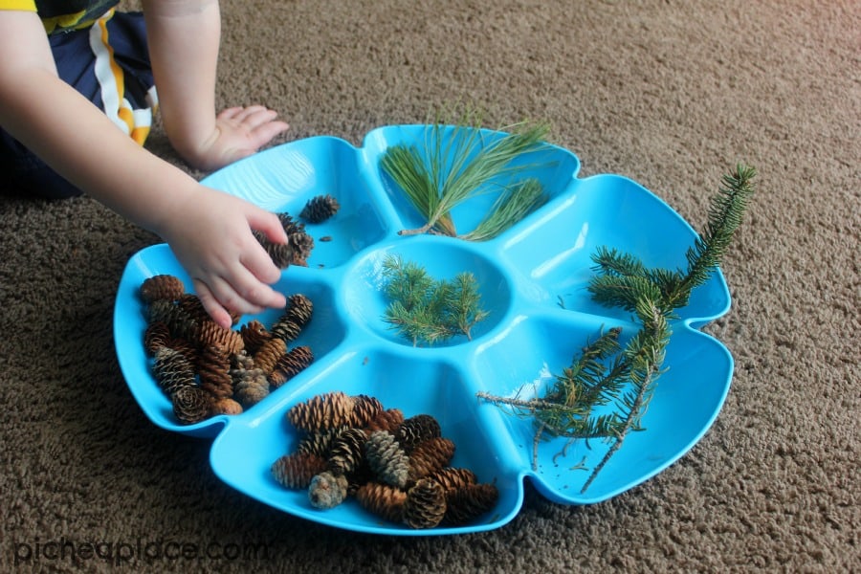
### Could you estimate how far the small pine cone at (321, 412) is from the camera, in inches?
~27.3 inches

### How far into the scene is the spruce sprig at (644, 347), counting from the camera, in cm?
~67.0 centimeters

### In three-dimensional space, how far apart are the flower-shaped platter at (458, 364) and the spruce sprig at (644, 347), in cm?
~11.6 centimeters

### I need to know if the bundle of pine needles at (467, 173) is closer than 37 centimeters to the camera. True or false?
False

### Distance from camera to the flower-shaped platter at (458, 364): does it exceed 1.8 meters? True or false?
False

